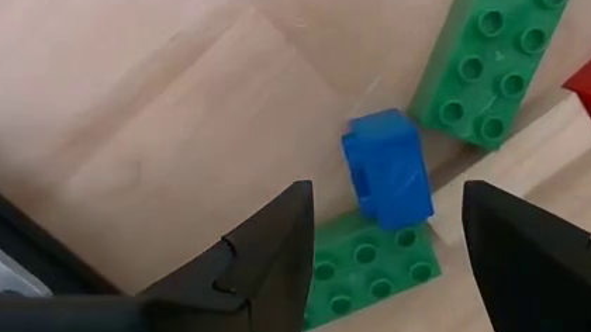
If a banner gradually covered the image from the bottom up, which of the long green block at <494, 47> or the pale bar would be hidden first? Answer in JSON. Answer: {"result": "the pale bar"}
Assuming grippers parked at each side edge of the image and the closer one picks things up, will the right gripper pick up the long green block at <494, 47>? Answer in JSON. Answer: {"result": "yes"}
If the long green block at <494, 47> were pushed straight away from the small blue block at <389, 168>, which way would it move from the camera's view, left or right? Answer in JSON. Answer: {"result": "right"}
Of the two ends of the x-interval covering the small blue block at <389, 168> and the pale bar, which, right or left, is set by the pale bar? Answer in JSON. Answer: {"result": "right"}
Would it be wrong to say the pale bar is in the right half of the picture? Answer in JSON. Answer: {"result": "no"}
